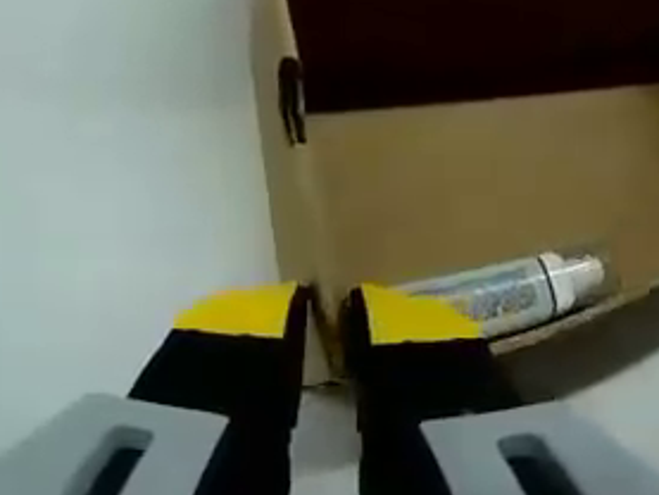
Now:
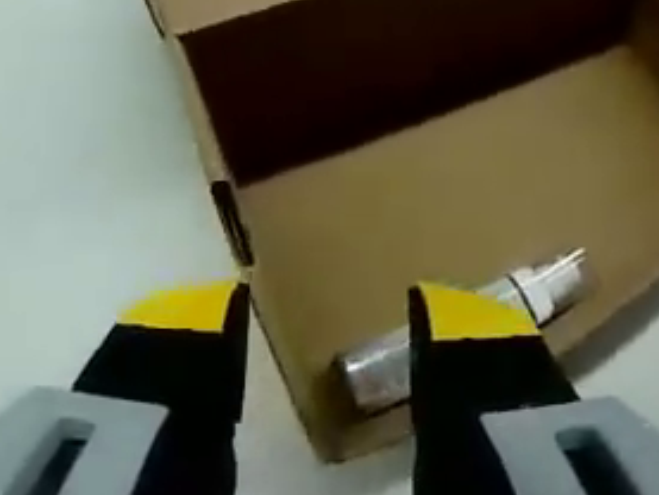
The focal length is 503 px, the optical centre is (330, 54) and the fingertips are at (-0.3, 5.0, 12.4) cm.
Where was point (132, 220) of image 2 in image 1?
[176, 133]
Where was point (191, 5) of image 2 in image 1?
out of view
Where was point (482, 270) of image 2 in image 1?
[514, 248]
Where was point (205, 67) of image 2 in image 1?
out of view
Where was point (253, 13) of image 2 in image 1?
out of view
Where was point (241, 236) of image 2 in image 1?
[295, 121]
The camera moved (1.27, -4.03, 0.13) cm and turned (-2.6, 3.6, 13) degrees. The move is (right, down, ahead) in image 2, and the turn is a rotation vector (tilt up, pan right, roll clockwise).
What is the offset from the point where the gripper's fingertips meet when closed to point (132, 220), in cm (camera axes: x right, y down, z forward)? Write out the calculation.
In image 1: (176, 133)
Lens distortion: too large to triangulate
Depth ≈ 22.2 cm
Right of the camera ≈ -9.6 cm
Down from the camera ≈ 8.1 cm
From the fingertips = (right, down, depth) - fingertips = (-9.6, 8.1, 22.2) - (-0.3, 5.0, 12.4) = (-9.3, 3.1, 9.8) cm
Between the fingers? no
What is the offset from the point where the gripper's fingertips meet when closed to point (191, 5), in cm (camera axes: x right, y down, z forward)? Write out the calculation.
In image 1: out of view, so can't triangulate
Depth ≈ 20.9 cm
Right of the camera = (x - centre x) · depth / focal length = (191 - 330) · 20.9 / 503 = -5.8 cm
Down from the camera = (y - centre y) · depth / focal length = (5 - 54) · 20.9 / 503 = -2.0 cm
From the fingertips = (right, down, depth) - fingertips = (-5.8, -2.0, 20.9) - (-0.3, 5.0, 12.4) = (-5.5, -7.0, 8.5) cm
Between the fingers? no
